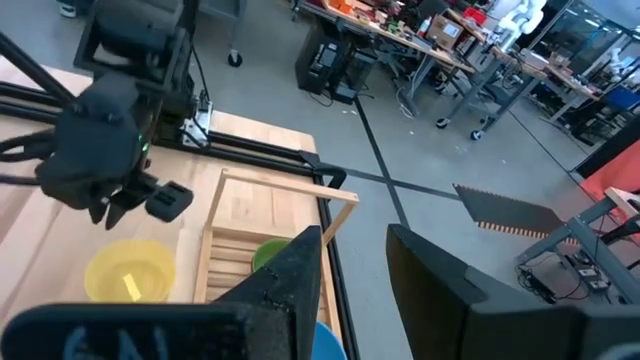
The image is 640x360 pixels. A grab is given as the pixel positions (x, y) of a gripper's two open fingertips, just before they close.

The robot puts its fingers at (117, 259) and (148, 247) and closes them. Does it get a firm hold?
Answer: No

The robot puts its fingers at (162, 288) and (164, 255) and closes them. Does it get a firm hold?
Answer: No

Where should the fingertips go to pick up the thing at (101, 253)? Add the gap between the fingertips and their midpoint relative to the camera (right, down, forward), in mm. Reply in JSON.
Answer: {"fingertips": [[131, 267], [137, 238]], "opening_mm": 55, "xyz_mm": [-307, 115, 527]}

